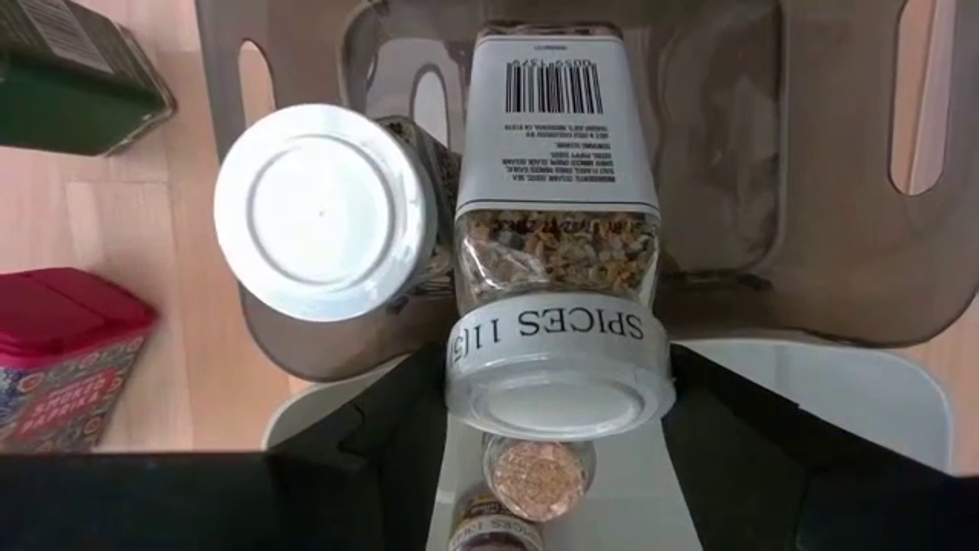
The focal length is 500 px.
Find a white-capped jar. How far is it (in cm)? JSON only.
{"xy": [559, 369], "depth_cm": 8.2}
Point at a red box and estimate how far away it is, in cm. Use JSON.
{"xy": [77, 323], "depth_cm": 18.3}
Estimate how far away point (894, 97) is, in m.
0.20
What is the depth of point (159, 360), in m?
0.23
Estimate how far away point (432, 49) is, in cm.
19.9
